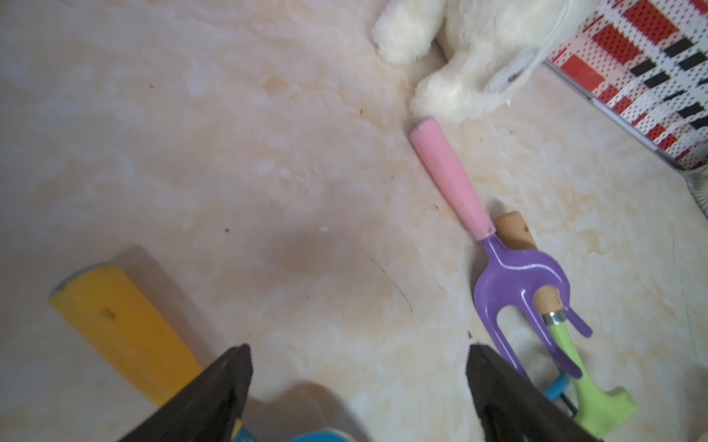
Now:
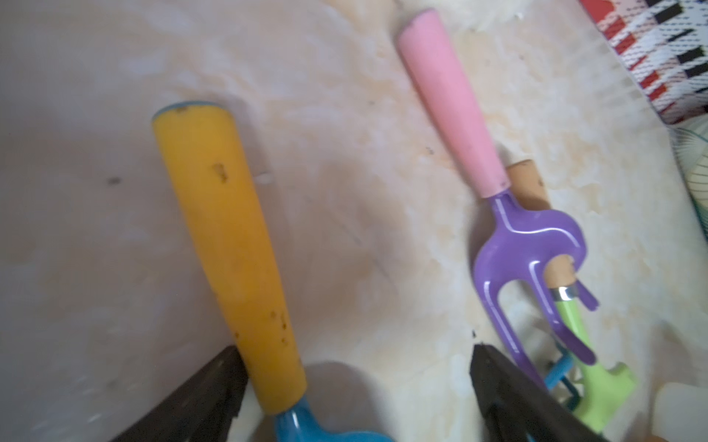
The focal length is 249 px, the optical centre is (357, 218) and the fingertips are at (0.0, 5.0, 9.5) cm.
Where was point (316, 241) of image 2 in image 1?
[355, 269]
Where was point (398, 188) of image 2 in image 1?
[411, 233]
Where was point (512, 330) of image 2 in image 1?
[511, 348]
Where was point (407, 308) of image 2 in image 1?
[420, 321]
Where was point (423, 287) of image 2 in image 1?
[433, 307]
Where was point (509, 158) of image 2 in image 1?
[502, 210]
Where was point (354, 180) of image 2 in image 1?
[380, 229]
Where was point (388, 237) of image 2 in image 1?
[404, 268]
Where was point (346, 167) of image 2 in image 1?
[375, 220]
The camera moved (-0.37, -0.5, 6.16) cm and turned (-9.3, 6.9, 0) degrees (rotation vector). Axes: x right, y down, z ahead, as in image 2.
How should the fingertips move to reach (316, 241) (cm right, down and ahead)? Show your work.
Match in image 1: (355, 269)
Lens distortion: small, but non-square pixels can throw off triangulation
Estimated depth ≈ 11.6 cm
Right of the camera = (x - centre x) × depth / focal length = (316 - 357) × 11.6 / 249 = -1.9 cm
Down from the camera = (y - centre y) × depth / focal length = (241 - 218) × 11.6 / 249 = 1.1 cm
Offset = (right, down, depth) - fingertips = (-1.9, 1.1, 11.6) - (0.0, 5.0, 9.5) = (-1.9, -3.9, 2.1) cm
If I closed now, would that point be between the fingertips? no
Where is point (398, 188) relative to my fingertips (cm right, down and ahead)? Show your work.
Match in image 1: (411, 233)
Lens distortion: small
Without the rotation = (411, 233) rotated by (9.3, -6.9, 0) degrees = (380, 193)
Disparity in x = 380 - 398 = -18 px
Pixels from centre = 380 - 357 = 23 px
Depth = (focal length × move right - pixels from centre × move ahead) / disparity = (249 × (-0.37) - 23 × 6.16) / (-18) = (-92.13 - 141.68) / (-18) = -233.81 / (-18) = 13.0 cm
Right of the camera = (x - centre x) × depth / focal length = (398 - 357) × 13.0 / 249 = 2.1 cm
Down from the camera = (y - centre y) × depth / focal length = (188 - 218) × 13.0 / 249 = -1.6 cm
Offset = (right, down, depth) - fingertips = (2.1, -1.6, 13.0) - (0.0, 5.0, 9.5) = (2.1, -6.6, 3.5) cm
If I closed now, would that point be between the fingertips? no
